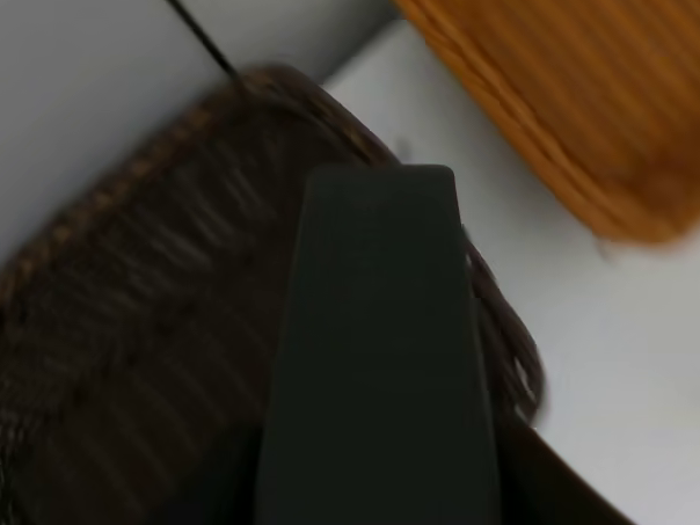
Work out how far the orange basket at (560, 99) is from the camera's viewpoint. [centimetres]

The orange basket at (560, 99) sits about 39.1 cm away.

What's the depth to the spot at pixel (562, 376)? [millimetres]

Maybe 372 mm.

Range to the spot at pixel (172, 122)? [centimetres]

38.1 cm from the camera.

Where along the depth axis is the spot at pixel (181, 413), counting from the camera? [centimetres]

Around 39.7 cm.

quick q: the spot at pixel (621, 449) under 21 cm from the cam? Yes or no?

no

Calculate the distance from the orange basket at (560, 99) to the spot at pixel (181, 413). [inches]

Roughly 10.8 in.

